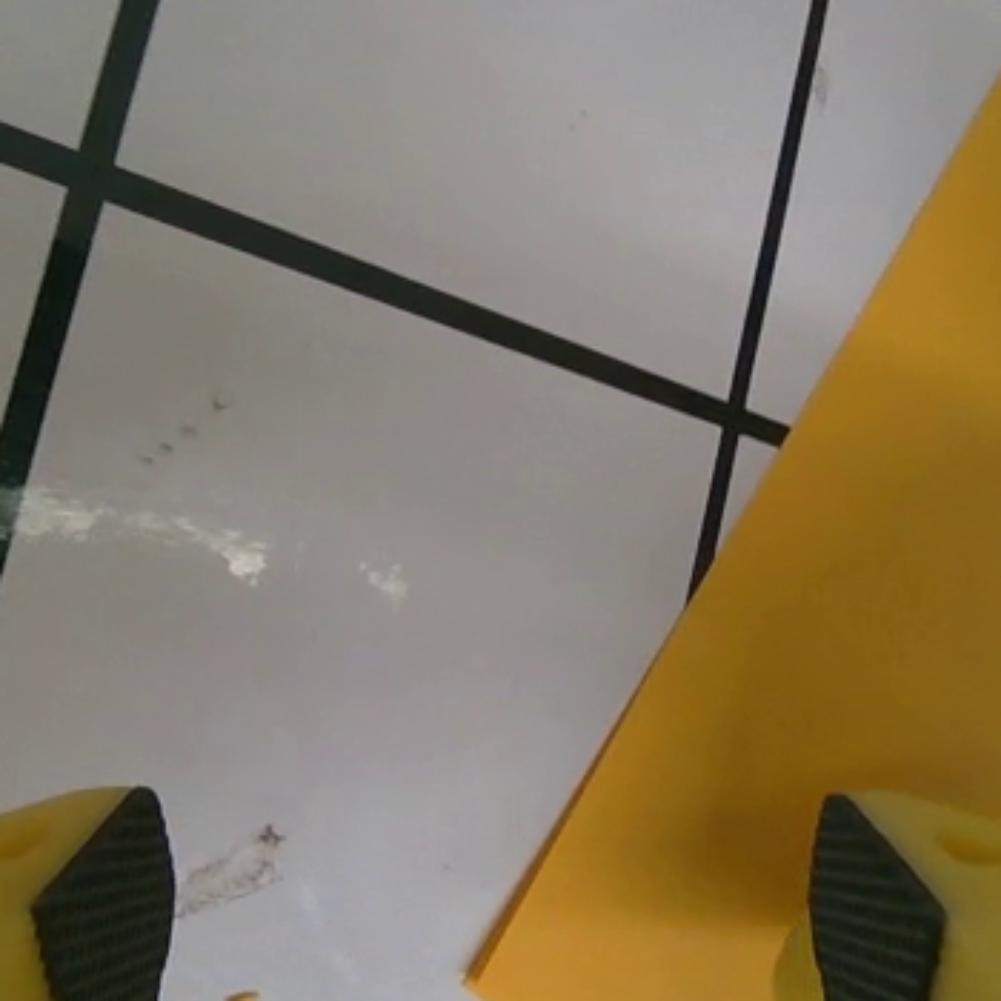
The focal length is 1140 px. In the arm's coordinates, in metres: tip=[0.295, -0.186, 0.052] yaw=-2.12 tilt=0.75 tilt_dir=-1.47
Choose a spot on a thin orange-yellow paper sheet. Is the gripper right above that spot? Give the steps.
Thin orange-yellow paper sheet: at (890, 610)
Spot straight below the gripper: (259, 719)
Offset right in the image ≈ 0.118 m
Offset up in the image ≈ -0.001 m
Image right, in the arm's axes = (cos(yaw), sin(yaw)) = (cos(-2.12), sin(-2.12)) = (-0.522, -0.853)
Image up, in the arm's axes = (-sin(yaw), cos(yaw)) = (0.853, -0.522)
Move = offset right × image right + offset up × image up = 0.118 × (-0.522, -0.853) + (-0.001) × (0.853, -0.522) = (-0.062, -0.100) m
Target = tip + move = (0.295, -0.186) + (-0.062, -0.100) = (0.233, -0.286) m
Distance to move = √((-0.062)² + (-0.100)²) = 0.118 m
Lined up (within 0.02 m)? 0.118 ≥ 0.02, so no
